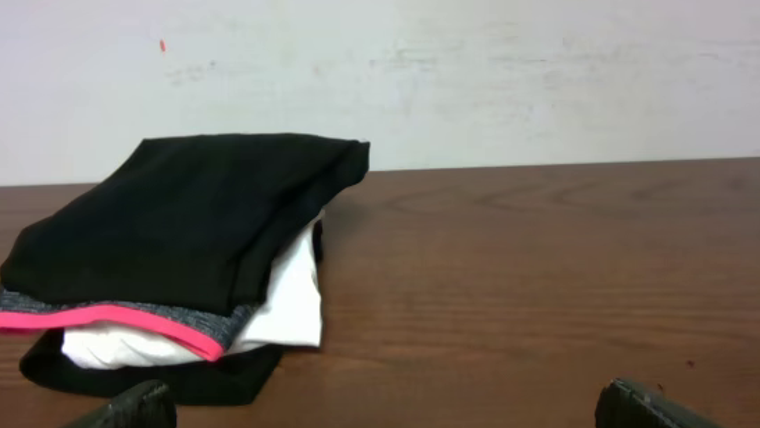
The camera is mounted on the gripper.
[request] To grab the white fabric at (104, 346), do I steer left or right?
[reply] That's left.
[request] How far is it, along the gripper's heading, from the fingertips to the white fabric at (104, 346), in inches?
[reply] 6.2 inches or so.
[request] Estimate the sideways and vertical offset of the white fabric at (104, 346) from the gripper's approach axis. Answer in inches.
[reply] You'd move 7.1 inches left and 4.4 inches down.
